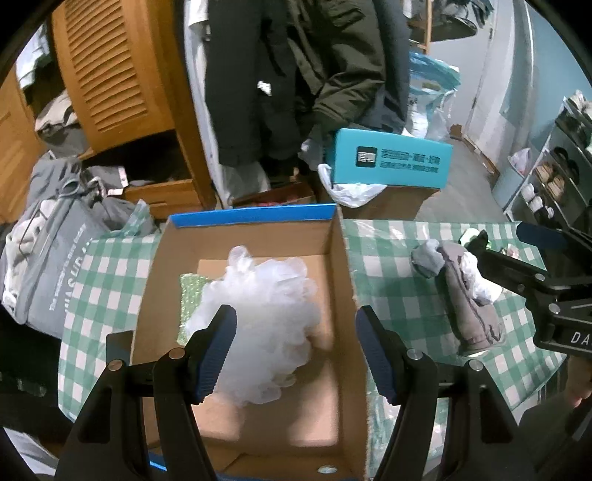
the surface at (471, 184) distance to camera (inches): 41.7
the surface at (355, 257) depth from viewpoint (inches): 13.4
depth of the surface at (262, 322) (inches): 7.7
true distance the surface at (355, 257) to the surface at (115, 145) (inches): 31.9
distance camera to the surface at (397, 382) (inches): 2.5
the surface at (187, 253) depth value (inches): 12.6
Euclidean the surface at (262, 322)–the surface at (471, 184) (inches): 59.2
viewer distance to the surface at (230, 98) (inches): 16.4
